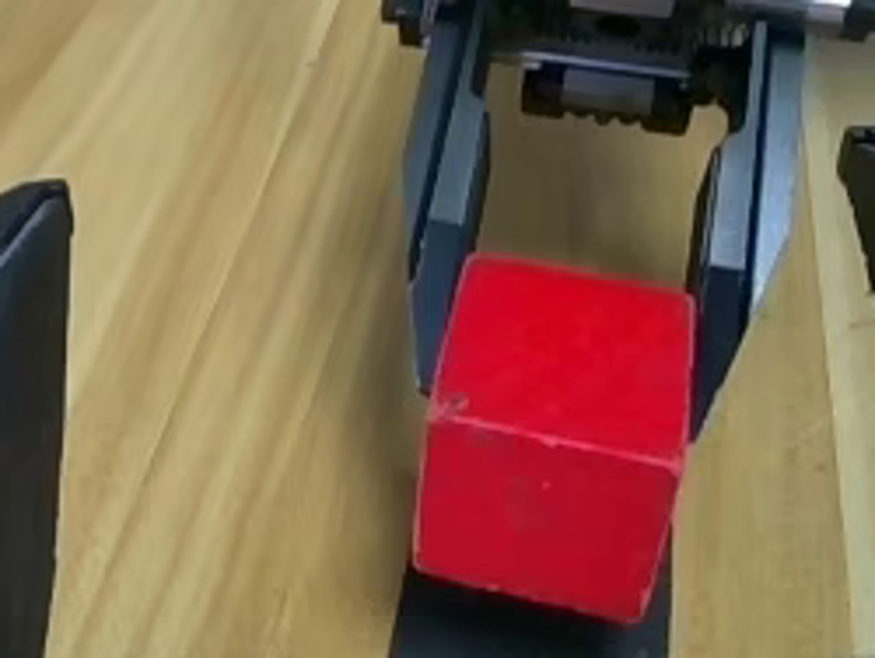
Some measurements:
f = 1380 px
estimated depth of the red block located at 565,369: 22.6 centimetres.
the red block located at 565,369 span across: 3.8 centimetres.
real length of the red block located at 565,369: 5.6 centimetres.
